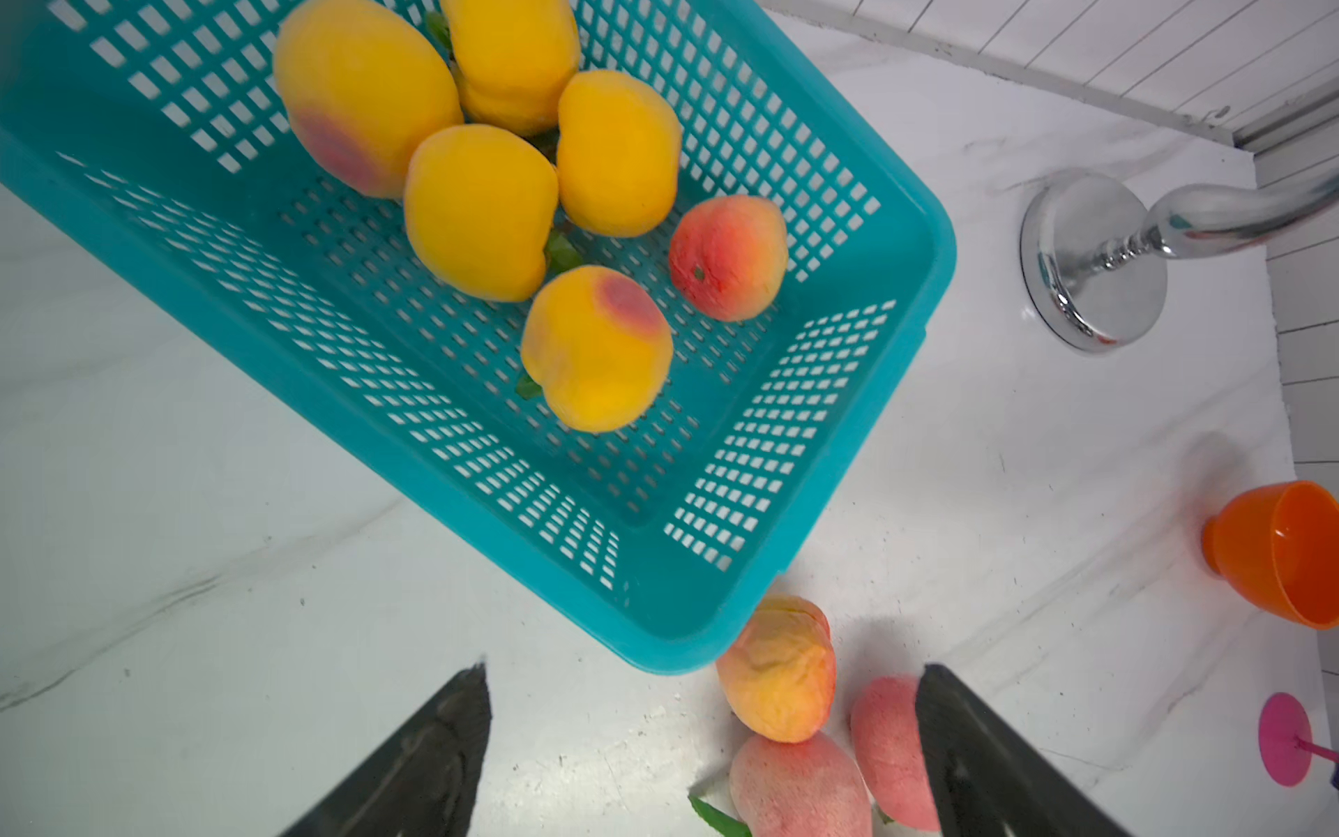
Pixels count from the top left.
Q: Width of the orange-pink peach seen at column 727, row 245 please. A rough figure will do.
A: 67 millimeters
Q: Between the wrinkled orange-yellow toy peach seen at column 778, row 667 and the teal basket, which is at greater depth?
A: The teal basket
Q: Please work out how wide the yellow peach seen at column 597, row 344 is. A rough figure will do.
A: 71 millimeters
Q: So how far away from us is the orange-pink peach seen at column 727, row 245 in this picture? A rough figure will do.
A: 250 millimeters
